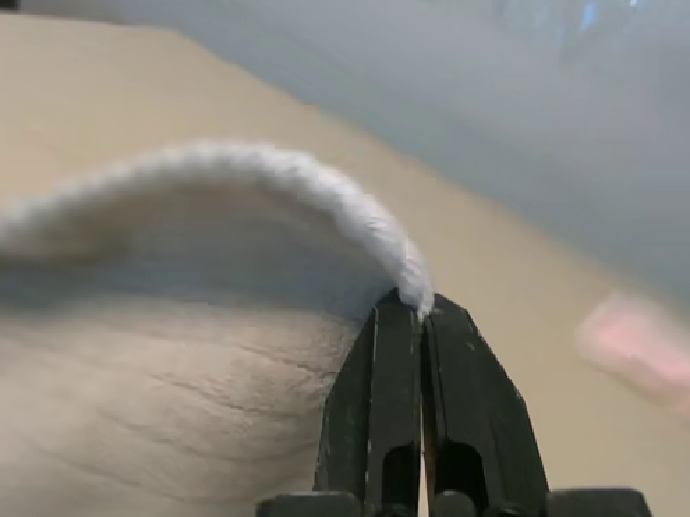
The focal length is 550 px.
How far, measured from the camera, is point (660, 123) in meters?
0.79

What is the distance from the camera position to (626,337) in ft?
2.01

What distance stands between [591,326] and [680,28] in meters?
0.44

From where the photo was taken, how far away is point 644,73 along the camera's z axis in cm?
77.2

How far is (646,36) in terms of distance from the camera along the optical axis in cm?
75.4

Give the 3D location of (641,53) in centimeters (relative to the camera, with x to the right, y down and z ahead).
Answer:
(42.0, -29.0, 76.4)

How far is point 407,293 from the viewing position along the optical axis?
11.6cm

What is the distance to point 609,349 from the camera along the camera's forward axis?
596mm

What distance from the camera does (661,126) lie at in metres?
0.79

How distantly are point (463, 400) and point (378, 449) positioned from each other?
0.02 metres

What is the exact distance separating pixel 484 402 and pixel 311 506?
0.111ft

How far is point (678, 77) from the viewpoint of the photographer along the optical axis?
75.5cm

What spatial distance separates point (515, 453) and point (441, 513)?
1.7 cm

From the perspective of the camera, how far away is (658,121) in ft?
2.58

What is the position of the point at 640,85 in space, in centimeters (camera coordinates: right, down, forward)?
(42.7, -25.0, 78.0)

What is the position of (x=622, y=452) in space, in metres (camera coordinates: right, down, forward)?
(0.226, 0.158, 0.440)

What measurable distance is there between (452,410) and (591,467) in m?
0.39
